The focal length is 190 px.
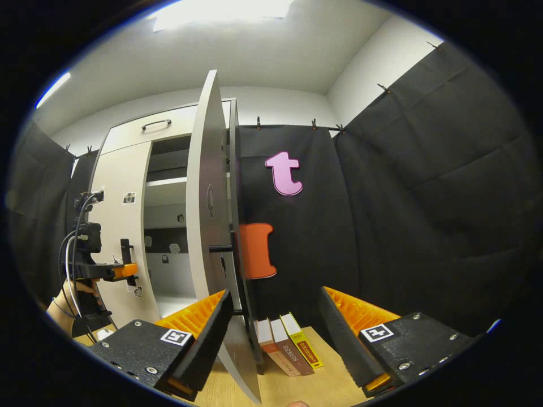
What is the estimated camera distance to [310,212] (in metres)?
0.934

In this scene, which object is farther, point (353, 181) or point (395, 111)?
point (353, 181)

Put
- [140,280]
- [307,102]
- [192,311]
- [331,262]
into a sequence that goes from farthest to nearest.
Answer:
1. [307,102]
2. [331,262]
3. [140,280]
4. [192,311]

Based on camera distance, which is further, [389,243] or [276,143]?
[276,143]

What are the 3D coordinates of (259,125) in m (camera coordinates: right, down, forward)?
(-0.076, -0.551, 1.025)

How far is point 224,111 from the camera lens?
1.659 feet

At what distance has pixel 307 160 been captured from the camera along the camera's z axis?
1018 mm

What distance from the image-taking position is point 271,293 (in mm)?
779

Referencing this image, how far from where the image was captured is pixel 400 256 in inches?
24.87

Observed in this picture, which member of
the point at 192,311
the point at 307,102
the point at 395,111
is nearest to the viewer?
the point at 192,311

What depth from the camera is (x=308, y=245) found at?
0.883 meters

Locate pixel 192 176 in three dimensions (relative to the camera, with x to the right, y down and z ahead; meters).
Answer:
(-0.089, -0.035, 0.188)

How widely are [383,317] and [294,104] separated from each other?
201.2 centimetres

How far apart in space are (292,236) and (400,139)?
0.745 m

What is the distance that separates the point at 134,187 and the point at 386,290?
109.1cm

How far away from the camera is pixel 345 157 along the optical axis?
1041 mm

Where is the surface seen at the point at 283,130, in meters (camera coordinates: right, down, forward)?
(0.072, -0.515, 1.047)

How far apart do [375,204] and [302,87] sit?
1821 millimetres

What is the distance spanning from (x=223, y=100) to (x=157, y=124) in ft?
0.805

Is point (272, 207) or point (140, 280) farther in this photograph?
point (272, 207)

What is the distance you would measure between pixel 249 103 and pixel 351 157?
3.869 ft

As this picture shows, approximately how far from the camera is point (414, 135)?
0.515m

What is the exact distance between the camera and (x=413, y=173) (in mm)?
571
